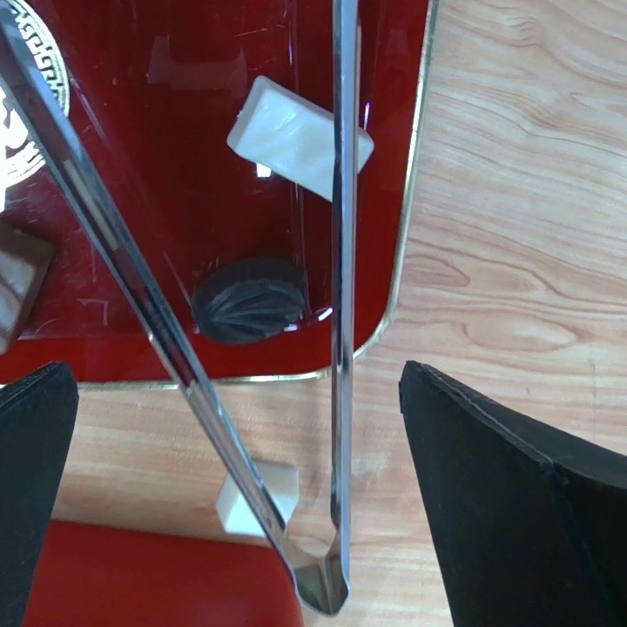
### Once the photo is flipped top to bottom, which side of the frame holds the dark red tray at column 166, row 57, left or right?
left

### To set a sponge in the opposite half of the image from the part of the dark red tray at column 166, row 57, should the robot put it in the right or left half?
right

